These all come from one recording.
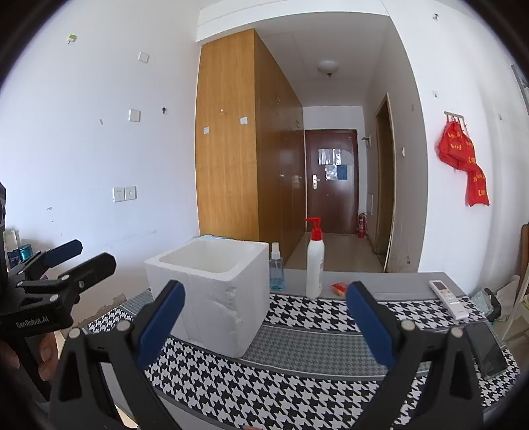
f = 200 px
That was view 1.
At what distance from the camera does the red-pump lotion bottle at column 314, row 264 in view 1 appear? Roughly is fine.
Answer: 45cm
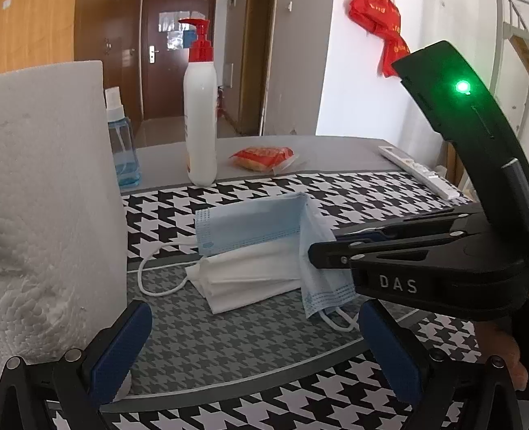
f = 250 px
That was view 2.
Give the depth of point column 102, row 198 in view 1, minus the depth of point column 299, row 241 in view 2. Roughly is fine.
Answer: 69cm
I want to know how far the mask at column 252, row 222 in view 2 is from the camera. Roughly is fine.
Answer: 19cm
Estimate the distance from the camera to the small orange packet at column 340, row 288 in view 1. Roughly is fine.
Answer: 47cm
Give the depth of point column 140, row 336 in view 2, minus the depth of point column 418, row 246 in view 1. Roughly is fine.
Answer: -110cm
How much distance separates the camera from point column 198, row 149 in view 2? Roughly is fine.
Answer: 27cm
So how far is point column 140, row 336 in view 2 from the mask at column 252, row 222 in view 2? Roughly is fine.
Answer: 12cm
